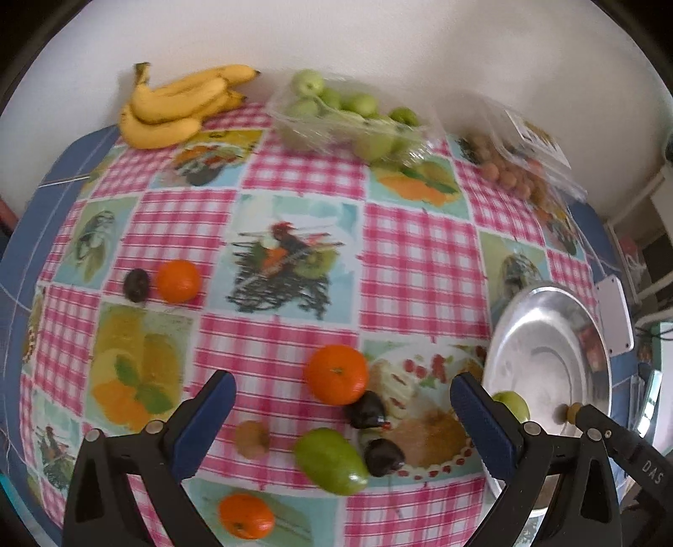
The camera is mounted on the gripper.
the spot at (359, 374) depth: 15.2 centimeters.
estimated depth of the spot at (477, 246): 23.8 centimeters.
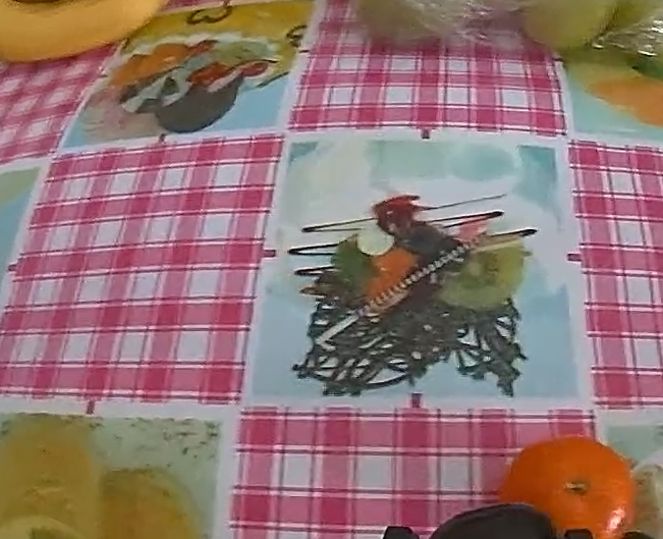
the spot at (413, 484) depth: 19.3 centimeters.
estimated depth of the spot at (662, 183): 24.3 centimeters.
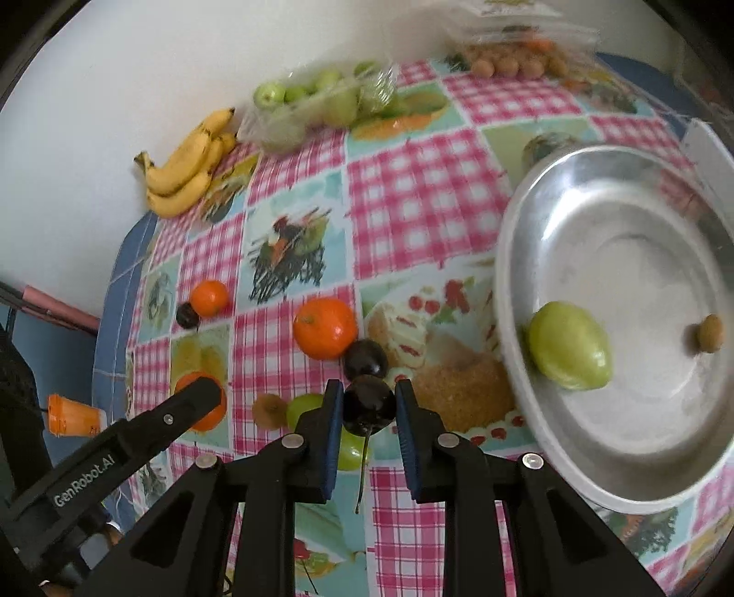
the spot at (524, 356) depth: 11.9 centimeters.
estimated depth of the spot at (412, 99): 23.9 centimeters.
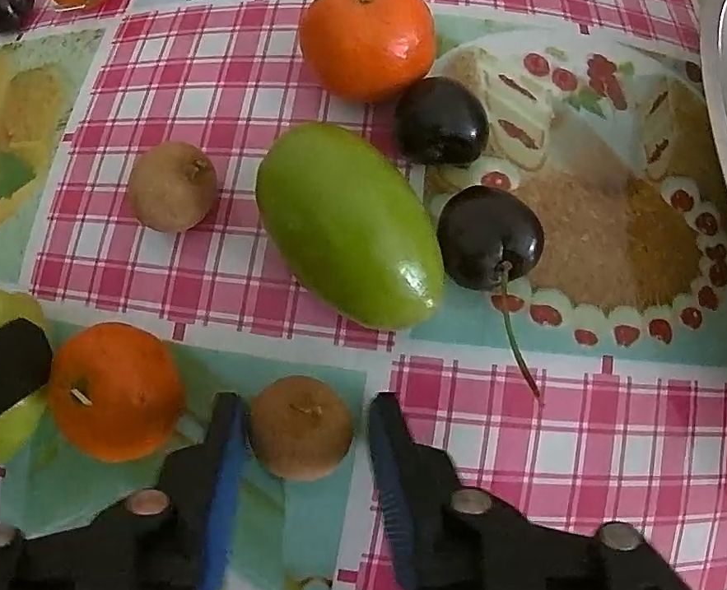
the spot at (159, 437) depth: 11.6 centimeters.
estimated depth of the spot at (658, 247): 13.8 centimeters.
